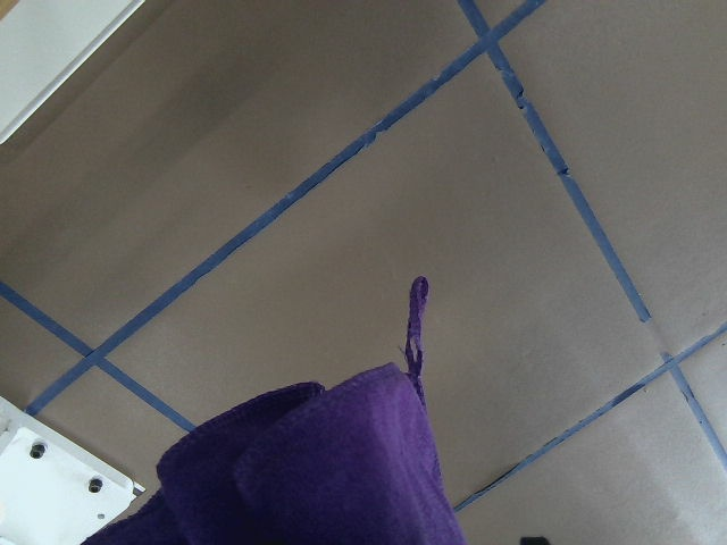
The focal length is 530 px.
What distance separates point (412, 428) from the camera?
18.3 cm

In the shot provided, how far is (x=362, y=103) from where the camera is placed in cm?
38.9

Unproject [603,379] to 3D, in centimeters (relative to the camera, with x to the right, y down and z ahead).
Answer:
(25.1, 10.9, 55.2)

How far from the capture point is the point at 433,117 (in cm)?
40.3

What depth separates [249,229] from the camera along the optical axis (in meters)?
0.414

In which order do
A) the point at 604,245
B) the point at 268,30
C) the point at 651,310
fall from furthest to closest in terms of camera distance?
the point at 651,310 > the point at 604,245 > the point at 268,30

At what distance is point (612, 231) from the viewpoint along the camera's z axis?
47.5 centimetres

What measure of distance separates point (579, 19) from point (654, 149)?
13.3cm

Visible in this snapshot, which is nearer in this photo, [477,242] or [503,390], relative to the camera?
[477,242]

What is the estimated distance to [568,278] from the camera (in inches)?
19.26

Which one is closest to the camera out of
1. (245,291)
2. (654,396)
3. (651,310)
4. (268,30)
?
(268,30)

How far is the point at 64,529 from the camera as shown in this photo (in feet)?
1.621

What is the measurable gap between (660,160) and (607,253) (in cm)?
9.1

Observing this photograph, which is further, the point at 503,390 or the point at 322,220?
the point at 503,390

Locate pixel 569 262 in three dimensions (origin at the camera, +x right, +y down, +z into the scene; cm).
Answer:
(18.7, -1.2, 48.2)

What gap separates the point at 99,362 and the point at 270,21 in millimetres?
302

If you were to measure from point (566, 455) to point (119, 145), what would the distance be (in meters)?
0.542

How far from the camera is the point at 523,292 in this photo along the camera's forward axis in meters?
0.486

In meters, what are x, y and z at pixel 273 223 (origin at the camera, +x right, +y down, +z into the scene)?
(-0.071, -0.041, 0.416)

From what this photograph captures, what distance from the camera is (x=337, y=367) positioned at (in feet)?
1.593

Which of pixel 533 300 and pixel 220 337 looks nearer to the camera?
pixel 220 337

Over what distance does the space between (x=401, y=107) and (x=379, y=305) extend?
16.9cm

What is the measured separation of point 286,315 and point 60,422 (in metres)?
0.219
